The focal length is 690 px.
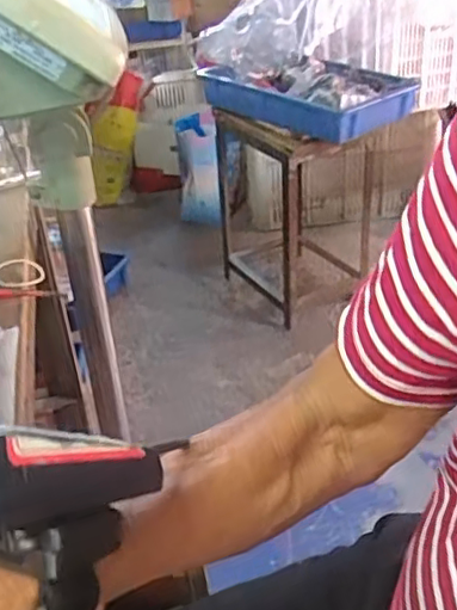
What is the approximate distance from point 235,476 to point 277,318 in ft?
4.48

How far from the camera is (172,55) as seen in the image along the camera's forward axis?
2743 millimetres

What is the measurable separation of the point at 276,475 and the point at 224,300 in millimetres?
1451

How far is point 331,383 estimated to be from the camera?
0.33 m

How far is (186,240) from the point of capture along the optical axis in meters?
2.06

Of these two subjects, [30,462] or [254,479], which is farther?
[254,479]

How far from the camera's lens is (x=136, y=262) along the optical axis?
1863 millimetres

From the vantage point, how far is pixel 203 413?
145.4 centimetres

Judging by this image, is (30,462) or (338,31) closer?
(30,462)

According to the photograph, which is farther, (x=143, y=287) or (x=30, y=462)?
(x=143, y=287)

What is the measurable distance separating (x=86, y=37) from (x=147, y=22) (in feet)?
7.48

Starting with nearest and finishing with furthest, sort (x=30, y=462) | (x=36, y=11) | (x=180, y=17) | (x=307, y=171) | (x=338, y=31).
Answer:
(x=30, y=462)
(x=36, y=11)
(x=338, y=31)
(x=307, y=171)
(x=180, y=17)

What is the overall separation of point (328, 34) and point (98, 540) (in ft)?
5.57

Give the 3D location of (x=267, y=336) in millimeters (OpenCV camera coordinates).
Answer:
(93, 73, 1624)

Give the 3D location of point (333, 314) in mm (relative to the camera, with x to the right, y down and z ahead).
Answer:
(254, 23, 1662)

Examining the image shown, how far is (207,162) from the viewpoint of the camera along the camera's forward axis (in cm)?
203.3

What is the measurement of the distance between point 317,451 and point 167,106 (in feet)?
7.19

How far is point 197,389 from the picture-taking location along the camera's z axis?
59.19 inches

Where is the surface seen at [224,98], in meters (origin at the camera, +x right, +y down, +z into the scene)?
(-0.007, -0.454, 1.513)

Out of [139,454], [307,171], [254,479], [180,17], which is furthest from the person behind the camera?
[180,17]

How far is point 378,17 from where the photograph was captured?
5.310 ft

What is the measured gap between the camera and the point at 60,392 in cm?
114.7

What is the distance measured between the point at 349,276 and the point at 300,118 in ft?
1.54
